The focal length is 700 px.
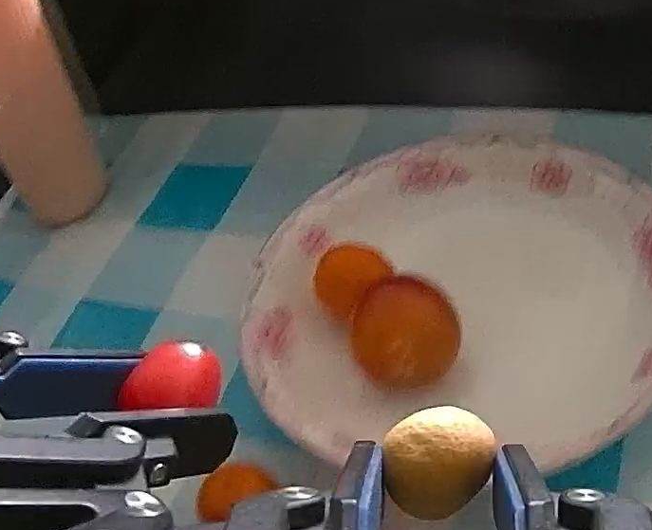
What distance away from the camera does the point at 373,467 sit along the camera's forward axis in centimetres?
12.3

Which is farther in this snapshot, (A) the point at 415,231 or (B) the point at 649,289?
(A) the point at 415,231

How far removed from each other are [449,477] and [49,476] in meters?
0.078

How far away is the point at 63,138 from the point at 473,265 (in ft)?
0.815

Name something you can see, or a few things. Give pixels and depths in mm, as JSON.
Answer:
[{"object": "pink cylinder", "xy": [11, 76], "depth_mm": 354}, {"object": "small yellow-brown fruit", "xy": [438, 460], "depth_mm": 133}, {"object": "red cherry tomato", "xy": [170, 376], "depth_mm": 190}]

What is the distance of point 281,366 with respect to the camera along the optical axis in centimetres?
27.8

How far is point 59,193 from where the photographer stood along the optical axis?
0.411m

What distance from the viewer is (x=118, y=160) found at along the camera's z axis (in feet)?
1.524

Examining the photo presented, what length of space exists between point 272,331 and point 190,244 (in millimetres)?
113

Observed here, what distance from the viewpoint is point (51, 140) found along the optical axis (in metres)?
0.390

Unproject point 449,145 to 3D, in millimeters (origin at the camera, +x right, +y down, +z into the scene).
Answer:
(59, -58, 335)

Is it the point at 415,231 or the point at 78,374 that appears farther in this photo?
the point at 415,231

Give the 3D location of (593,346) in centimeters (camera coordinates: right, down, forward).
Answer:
(10.4, 3.2, 26.2)

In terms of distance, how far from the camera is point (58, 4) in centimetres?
44.7

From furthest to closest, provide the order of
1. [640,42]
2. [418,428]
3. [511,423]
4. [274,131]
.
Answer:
[274,131] → [640,42] → [511,423] → [418,428]

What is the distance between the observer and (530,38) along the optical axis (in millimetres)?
345

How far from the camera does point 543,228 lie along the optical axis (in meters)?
0.309

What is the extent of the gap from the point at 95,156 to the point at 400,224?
0.206 metres
